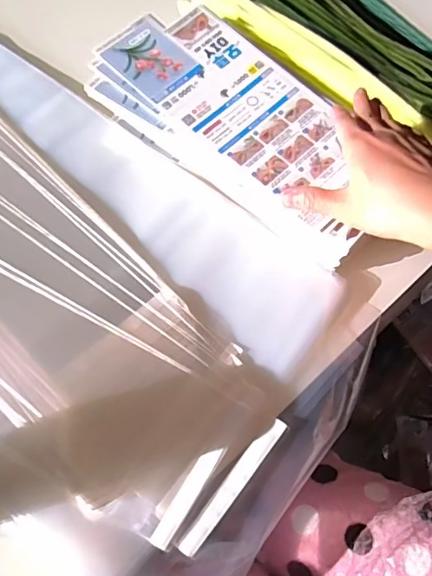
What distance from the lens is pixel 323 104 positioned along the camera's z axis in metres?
0.48

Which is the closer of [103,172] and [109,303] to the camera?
[109,303]

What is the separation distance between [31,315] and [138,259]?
0.318ft

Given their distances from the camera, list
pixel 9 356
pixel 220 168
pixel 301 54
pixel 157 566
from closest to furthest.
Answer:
1. pixel 157 566
2. pixel 9 356
3. pixel 220 168
4. pixel 301 54

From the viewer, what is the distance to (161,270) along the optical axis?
0.45 metres

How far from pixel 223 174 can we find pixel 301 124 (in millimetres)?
82

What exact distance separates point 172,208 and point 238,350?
15.2 centimetres

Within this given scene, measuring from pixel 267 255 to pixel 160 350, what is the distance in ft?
0.42

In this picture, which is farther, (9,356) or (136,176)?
(136,176)

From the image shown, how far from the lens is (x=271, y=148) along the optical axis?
45.9 centimetres

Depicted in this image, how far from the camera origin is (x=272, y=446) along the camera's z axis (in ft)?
1.25

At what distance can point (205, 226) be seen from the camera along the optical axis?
0.47 m

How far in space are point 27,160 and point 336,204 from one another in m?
0.30

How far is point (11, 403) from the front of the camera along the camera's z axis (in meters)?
0.40

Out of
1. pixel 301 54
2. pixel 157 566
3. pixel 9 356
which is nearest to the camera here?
pixel 157 566

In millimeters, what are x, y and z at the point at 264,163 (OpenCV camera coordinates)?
(42, -106, 453)

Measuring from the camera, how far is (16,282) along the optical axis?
17.30 inches

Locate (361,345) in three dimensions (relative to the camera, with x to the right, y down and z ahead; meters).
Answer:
(0.124, 0.049, 0.428)

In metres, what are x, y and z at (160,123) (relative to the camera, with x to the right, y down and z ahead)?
(-0.048, -0.145, 0.482)

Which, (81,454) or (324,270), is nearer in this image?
(81,454)

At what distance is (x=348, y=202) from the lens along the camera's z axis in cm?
35.7

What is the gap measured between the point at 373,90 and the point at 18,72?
0.36 metres

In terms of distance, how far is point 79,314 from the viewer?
0.42 metres
